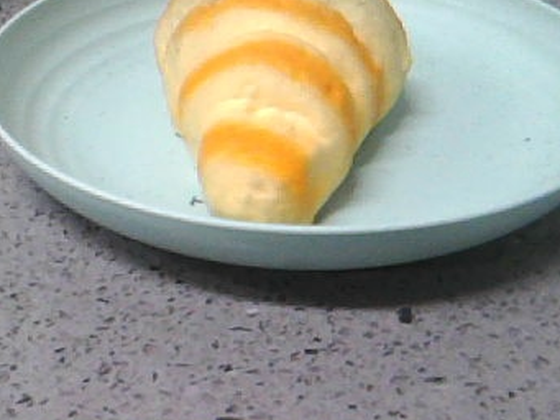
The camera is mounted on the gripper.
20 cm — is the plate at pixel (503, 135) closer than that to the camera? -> no
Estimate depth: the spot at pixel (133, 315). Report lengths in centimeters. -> 19.8
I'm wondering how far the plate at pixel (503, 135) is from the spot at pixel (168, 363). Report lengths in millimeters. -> 146
